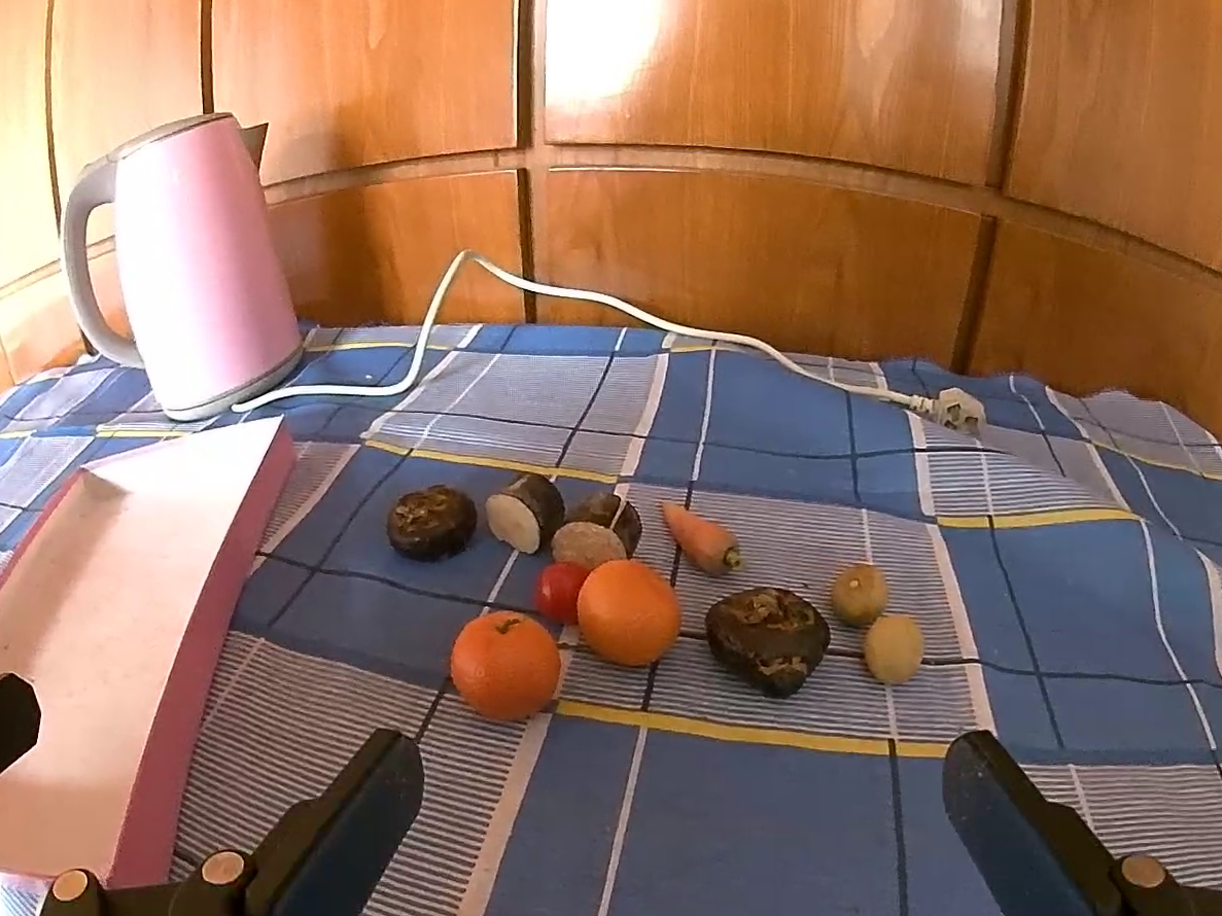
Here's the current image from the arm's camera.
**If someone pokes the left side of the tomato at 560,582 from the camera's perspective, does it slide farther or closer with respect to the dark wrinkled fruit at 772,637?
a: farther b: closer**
b

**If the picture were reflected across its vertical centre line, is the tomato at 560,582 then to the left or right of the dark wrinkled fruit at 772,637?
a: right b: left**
a

